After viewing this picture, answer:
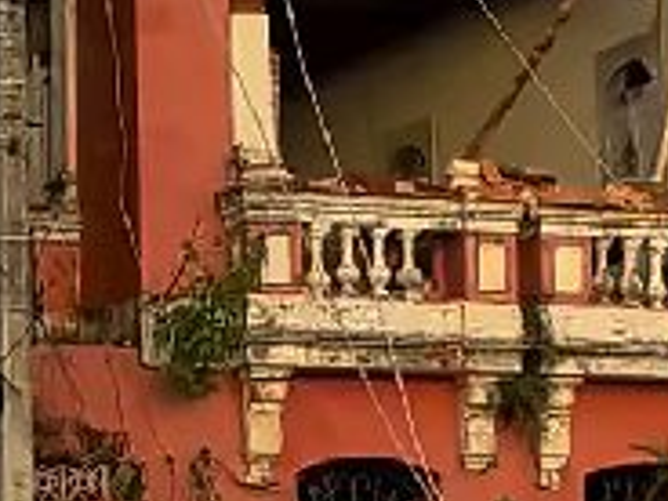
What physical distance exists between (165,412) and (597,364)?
300cm

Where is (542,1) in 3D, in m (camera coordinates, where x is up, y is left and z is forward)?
(2.05, -1.72, 21.94)

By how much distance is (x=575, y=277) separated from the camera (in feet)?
59.2

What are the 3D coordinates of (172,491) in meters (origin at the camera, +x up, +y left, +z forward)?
(-1.53, 1.02, 16.95)

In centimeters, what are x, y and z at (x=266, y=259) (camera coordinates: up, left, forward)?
(-6, 43, 1735)

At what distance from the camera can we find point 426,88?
23384 millimetres

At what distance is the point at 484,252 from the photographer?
706 inches

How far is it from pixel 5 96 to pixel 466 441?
5.21 metres

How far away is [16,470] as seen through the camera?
44.2 feet

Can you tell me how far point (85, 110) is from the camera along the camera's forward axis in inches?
714

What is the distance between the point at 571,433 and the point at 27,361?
5546 mm

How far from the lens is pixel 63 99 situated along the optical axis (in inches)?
724

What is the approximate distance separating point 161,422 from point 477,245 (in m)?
2.50

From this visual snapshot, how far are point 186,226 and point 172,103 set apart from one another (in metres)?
0.82

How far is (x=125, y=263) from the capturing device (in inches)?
696

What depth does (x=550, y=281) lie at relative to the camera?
18.0 metres

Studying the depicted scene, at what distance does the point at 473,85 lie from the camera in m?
22.8
